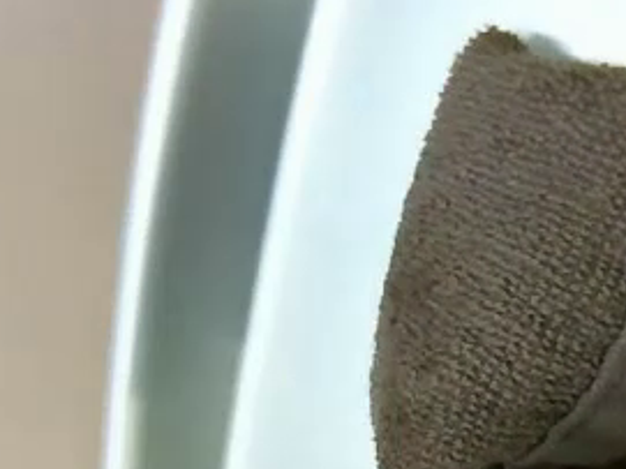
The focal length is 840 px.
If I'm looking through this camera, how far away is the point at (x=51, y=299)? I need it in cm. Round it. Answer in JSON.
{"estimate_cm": 21}

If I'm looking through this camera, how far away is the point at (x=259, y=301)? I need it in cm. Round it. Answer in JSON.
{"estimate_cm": 17}

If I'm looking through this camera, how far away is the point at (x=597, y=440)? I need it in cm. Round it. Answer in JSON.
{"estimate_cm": 11}

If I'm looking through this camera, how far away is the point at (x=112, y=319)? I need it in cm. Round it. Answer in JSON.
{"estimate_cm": 20}

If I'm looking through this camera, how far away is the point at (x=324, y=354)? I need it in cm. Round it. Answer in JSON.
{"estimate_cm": 17}

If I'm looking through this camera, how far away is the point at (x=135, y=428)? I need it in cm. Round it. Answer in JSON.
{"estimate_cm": 17}

